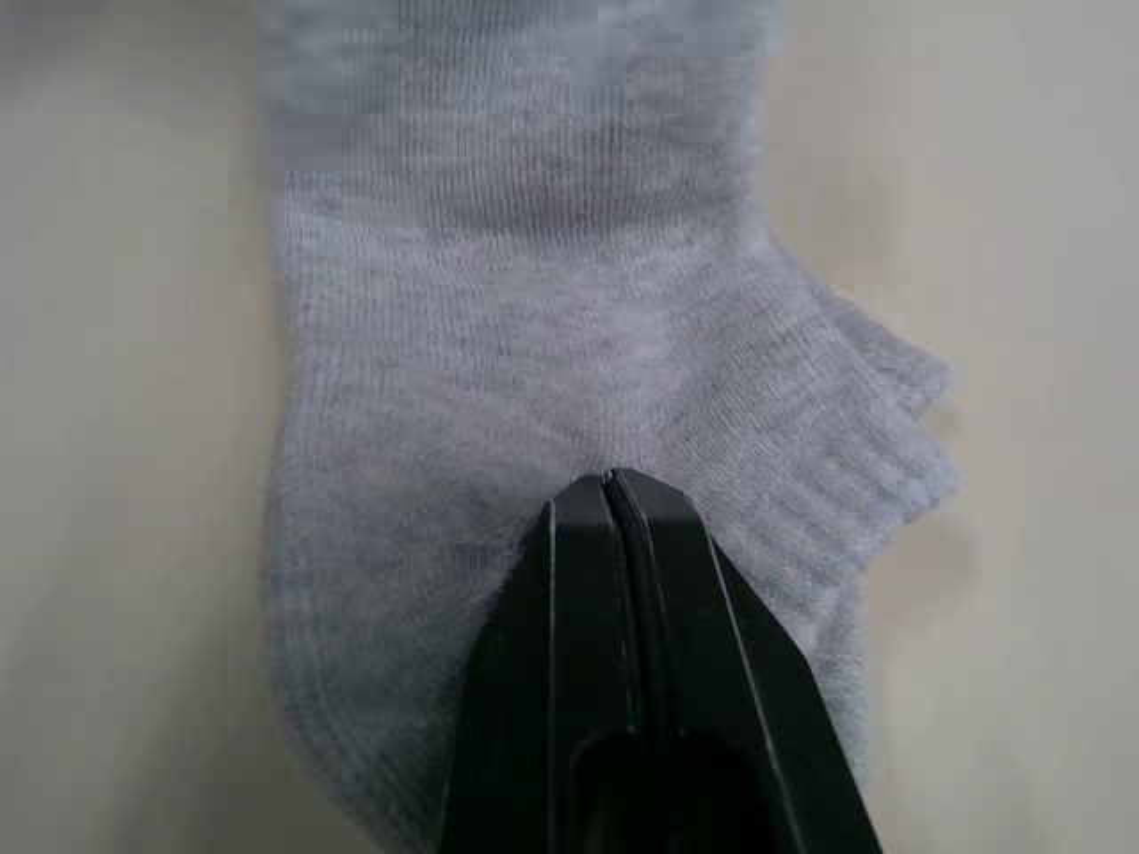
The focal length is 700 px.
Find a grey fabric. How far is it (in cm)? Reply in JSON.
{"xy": [543, 292], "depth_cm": 10.6}
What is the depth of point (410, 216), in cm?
10.6
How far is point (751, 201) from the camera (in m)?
0.111
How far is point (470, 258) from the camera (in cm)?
10.6
